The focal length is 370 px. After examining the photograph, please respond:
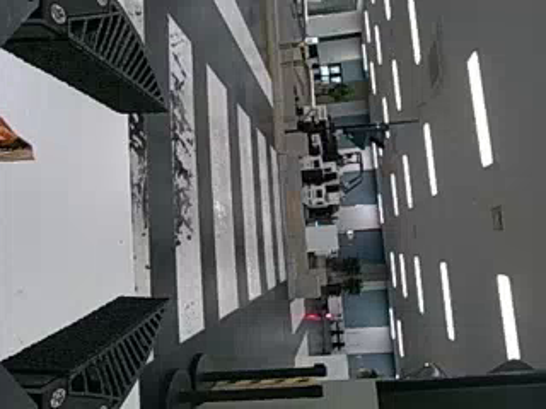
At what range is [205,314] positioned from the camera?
9.320 ft

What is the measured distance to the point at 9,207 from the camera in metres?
0.417

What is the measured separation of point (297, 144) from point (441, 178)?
2.608 metres

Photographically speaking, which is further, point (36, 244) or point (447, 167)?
point (447, 167)

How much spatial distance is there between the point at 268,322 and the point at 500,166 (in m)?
3.280

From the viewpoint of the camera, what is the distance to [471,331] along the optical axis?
15.998 feet

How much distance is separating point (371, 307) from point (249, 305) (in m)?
11.302

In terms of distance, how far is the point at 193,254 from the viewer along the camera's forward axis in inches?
107.39

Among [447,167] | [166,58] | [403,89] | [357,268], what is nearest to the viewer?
[166,58]

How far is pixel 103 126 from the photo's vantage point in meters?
0.589

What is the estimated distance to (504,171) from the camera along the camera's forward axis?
348.3 centimetres

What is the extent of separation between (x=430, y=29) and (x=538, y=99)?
340.0cm

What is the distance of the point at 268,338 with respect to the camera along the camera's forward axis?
473.7 cm

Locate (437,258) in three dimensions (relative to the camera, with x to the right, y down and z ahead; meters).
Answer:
(2.935, 0.960, 6.399)

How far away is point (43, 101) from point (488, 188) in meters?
4.332

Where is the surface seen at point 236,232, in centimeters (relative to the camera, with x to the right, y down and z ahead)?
(-36.5, 28.7, 381.4)

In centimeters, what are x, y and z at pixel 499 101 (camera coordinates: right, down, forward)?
(222.3, -101.6, 346.8)

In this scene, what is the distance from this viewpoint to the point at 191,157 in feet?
9.389

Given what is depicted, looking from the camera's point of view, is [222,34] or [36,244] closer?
[36,244]

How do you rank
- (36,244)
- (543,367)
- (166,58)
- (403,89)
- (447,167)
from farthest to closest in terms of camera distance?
1. (403,89)
2. (447,167)
3. (543,367)
4. (166,58)
5. (36,244)

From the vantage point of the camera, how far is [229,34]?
4202mm

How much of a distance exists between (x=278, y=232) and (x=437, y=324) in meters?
3.573

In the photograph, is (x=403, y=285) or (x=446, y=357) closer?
(x=446, y=357)
